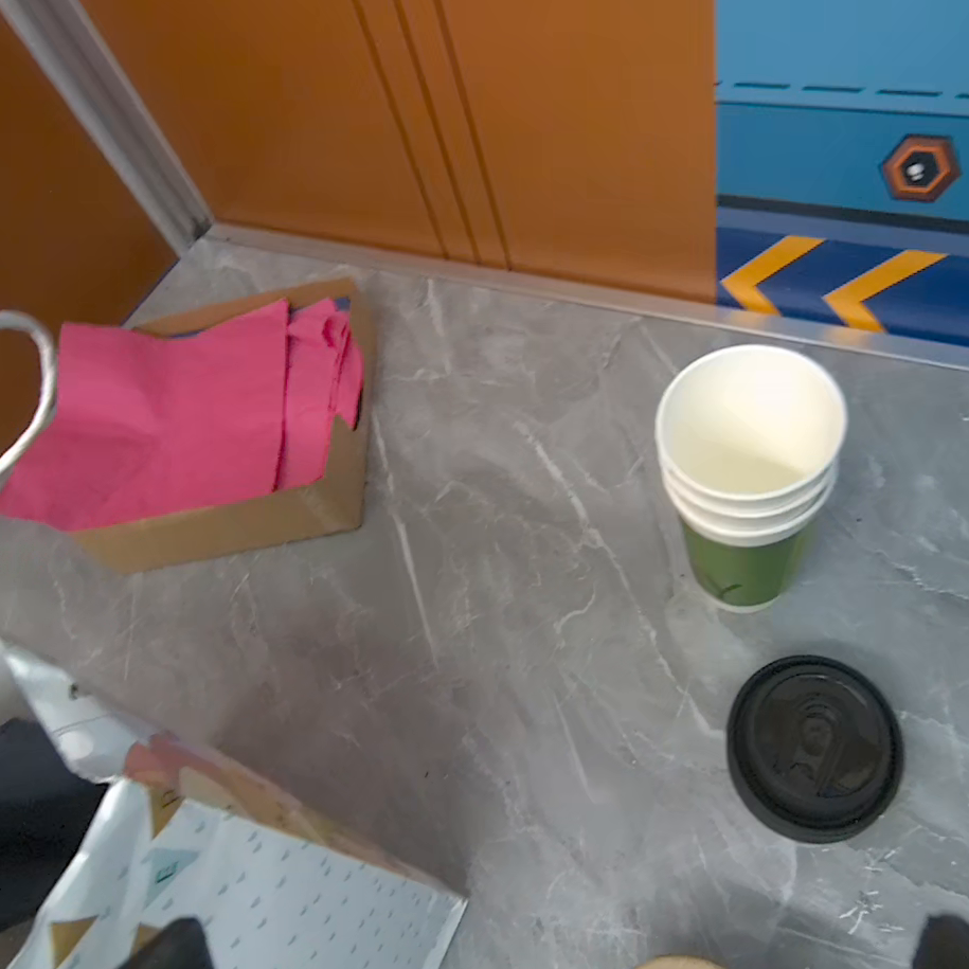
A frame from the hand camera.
Which thirds line could the cup reach without crossing the centre of the frame: right or left? Answer: right
Reading the picture downward from its upper edge, which comes last, the cup or the black lid? Answer: the black lid
Does the black lid lie within pixel columns width / 2 to width? Answer: yes
Which side edge of the image, left or right, would the cup reach if pushed sideways along the longest route out? Answer: left
